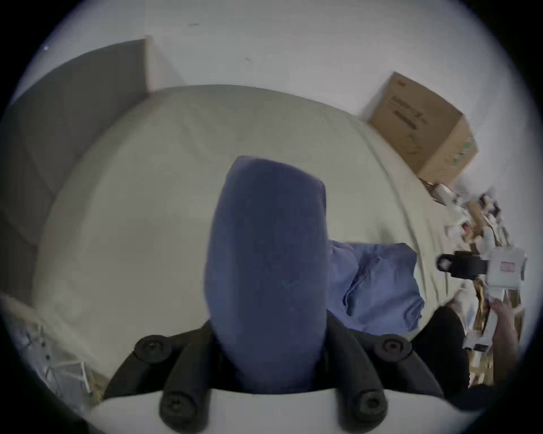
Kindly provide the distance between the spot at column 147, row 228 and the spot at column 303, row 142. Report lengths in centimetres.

43.7 centimetres.

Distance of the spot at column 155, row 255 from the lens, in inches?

7.4 inches.

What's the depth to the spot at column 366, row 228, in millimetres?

304 millimetres.

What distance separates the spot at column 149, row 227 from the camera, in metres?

0.205 metres.

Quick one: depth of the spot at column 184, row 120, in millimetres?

387 millimetres.

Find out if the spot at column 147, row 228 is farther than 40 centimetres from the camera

No.

